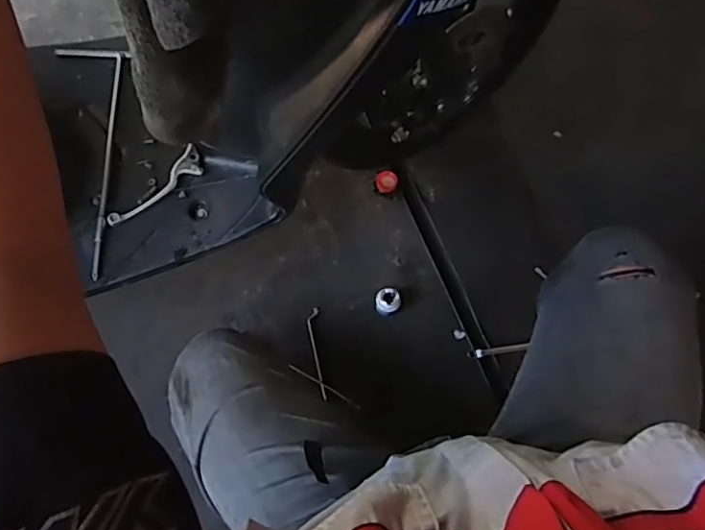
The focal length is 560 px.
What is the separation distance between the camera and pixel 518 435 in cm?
63.3

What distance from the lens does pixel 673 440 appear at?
29.7 cm

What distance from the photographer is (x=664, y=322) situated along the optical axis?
2.100 ft

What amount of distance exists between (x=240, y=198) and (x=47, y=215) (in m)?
0.64

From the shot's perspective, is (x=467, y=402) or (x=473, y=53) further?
(x=467, y=402)

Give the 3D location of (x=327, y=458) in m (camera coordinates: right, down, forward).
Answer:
(-0.030, 0.229, 0.664)

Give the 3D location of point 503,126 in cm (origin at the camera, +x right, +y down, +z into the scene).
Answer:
(30.7, -28.4, 120.0)

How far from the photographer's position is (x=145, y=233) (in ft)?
2.56

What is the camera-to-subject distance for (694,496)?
0.27 meters

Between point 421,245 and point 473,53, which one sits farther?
point 421,245

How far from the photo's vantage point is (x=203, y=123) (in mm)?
526

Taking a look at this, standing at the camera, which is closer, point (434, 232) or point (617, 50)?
point (434, 232)

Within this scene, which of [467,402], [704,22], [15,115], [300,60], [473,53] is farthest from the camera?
[704,22]

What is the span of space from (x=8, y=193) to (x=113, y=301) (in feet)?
2.94

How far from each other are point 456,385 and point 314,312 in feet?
0.92

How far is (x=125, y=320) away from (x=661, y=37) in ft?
4.31

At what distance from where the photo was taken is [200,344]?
2.619ft

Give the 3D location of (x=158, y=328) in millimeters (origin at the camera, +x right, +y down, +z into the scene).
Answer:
(-369, 122, 1044)

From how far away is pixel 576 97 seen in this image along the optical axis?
118.0 centimetres

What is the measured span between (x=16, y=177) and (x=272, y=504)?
53.8cm

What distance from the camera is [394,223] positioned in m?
1.06

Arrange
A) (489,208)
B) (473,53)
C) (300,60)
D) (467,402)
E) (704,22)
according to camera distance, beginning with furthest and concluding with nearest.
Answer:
(704,22) → (489,208) → (467,402) → (473,53) → (300,60)

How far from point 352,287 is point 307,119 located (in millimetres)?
476
